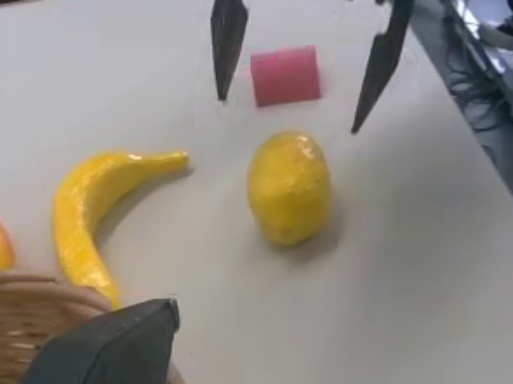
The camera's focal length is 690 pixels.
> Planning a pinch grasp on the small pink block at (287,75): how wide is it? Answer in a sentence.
From the image, the width of the small pink block at (287,75) is estimated at 2 inches.
